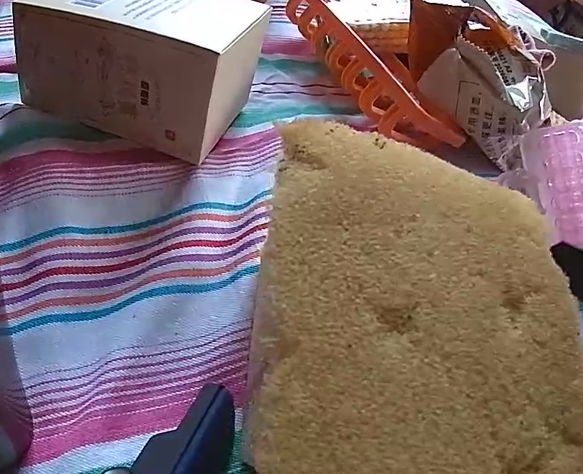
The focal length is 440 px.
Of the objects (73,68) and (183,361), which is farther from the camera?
(73,68)

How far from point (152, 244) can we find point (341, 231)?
0.248ft

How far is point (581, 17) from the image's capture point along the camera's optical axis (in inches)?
48.11

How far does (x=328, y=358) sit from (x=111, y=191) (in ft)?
0.353

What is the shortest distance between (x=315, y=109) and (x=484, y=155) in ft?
0.317

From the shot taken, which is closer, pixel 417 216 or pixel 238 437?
pixel 417 216

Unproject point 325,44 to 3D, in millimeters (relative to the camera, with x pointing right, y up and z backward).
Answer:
(16, 103, -220)

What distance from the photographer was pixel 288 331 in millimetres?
79

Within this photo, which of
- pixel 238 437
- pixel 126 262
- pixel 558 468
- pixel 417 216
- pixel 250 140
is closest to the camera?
pixel 558 468

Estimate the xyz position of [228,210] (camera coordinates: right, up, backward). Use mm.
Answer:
(-22, 9, -156)

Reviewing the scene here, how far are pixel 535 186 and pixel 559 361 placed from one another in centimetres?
13.8

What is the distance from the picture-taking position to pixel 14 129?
151 mm

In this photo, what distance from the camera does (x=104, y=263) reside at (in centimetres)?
13.1

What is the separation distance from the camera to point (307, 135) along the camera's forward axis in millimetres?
100

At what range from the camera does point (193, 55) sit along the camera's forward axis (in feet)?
0.427

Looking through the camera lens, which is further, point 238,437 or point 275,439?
point 238,437

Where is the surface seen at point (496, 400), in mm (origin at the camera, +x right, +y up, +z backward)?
(35, -28, -67)

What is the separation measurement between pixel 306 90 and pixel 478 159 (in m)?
0.098

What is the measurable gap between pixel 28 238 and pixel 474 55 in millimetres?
187

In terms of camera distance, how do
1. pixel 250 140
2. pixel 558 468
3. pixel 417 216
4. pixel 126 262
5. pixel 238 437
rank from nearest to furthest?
pixel 558 468 → pixel 417 216 → pixel 238 437 → pixel 126 262 → pixel 250 140

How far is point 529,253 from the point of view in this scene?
0.268 feet

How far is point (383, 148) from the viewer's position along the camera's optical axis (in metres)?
0.098

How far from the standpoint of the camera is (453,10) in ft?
0.603
